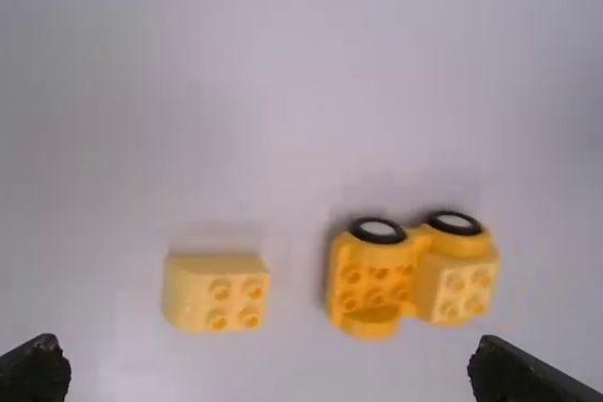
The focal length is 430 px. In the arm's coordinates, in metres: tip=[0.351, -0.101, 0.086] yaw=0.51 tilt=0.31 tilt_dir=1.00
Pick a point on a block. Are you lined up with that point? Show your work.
Block: pixel (215, 293)
Where the gripper would land: (198, 207)
Error right in the picture ~ 0.004 m
Error up in the picture ~ -0.036 m
Picture right, in the arm's axes = (cos(yaw), sin(yaw)) = (cos(0.51), sin(0.51)) = (0.873, 0.488)
Picture up, in the arm's axes = (-sin(yaw), cos(yaw)) = (-0.488, 0.873)
Move = error right * picture right + error up * picture up = 0.004 * (0.873, 0.488) + (-0.036) * (-0.488, 0.873) = (0.021, -0.029) m
Goal = tip + move = (0.351, -0.101) + (0.021, -0.029) = (0.372, -0.130) m
Length of the move = sqrt(0.021**2 + (-0.029)**2) = 0.036 m
Lined up (within 0.02 m)? 0.036 >= 0.02, so no
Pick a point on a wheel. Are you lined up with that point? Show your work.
Wheel: pixel (372, 229)
Where the gripper would land: (198, 207)
Error right in the picture ~ 0.084 m
Error up in the picture ~ -0.015 m
Picture right, in the arm's axes = (cos(yaw), sin(yaw)) = (cos(0.51), sin(0.51)) = (0.873, 0.488)
Picture up, in the arm's axes = (-sin(yaw), cos(yaw)) = (-0.488, 0.873)
Move = error right * picture right + error up * picture up = 0.084 * (0.873, 0.488) + (-0.015) * (-0.488, 0.873) = (0.081, 0.028) m
Goal = tip + move = (0.351, -0.101) + (0.081, 0.028) = (0.432, -0.073) m
Length of the move = sqrt(0.081**2 + 0.028**2) = 0.086 m
Lined up (within 0.02 m)? 0.086 >= 0.02, so no
